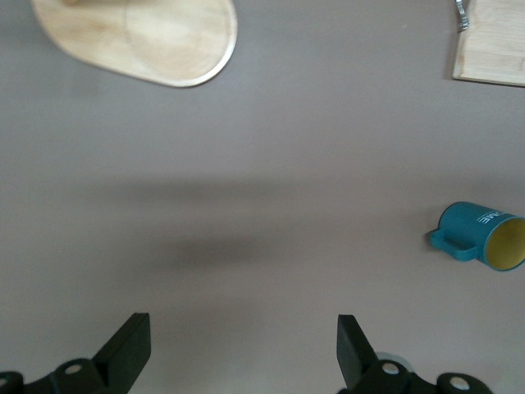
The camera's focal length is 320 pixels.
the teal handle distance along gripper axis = 321 mm
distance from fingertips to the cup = 418 mm
